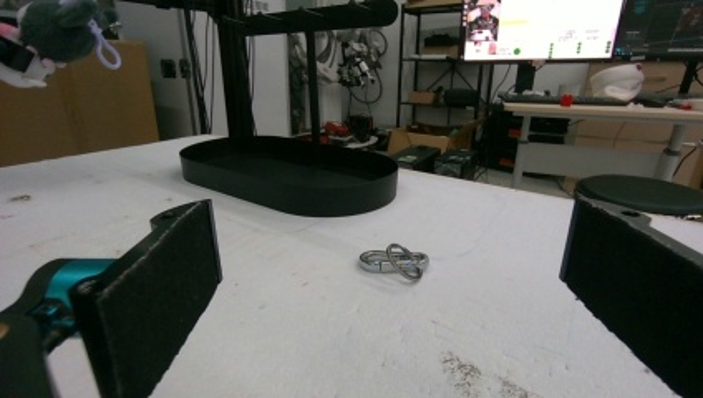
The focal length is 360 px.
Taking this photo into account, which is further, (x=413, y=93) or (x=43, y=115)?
(x=413, y=93)

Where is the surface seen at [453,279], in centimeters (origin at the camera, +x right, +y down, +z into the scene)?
(7.0, 5.5, 24.6)

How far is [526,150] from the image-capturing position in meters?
1.695

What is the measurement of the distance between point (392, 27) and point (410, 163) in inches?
85.40

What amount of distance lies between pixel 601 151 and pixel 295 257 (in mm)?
1734

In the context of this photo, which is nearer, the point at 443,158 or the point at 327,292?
the point at 327,292

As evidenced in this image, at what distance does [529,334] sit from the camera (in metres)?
0.197

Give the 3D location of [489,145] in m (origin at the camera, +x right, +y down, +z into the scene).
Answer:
(1.106, -0.433, 2.849)

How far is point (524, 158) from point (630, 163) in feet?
1.353

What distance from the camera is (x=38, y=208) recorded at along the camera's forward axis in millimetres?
358

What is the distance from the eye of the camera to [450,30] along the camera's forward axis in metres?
3.161

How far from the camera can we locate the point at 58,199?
378mm

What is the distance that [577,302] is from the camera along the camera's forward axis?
22.2 cm

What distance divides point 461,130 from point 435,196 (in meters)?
2.430

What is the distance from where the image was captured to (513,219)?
343 millimetres

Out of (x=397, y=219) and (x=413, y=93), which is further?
(x=413, y=93)

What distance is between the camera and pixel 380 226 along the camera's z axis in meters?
0.325
